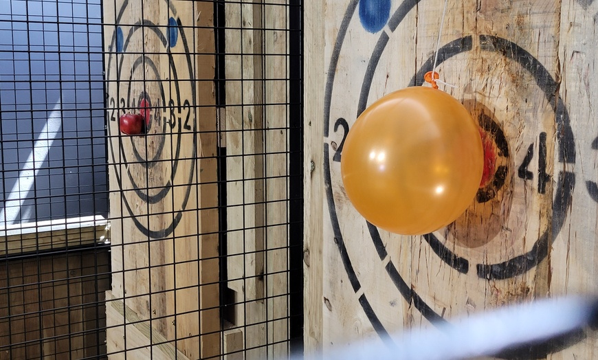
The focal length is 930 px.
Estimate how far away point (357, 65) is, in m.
1.641
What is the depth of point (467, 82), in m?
1.367
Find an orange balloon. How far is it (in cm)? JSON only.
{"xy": [413, 161], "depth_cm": 122.4}
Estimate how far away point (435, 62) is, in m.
1.410
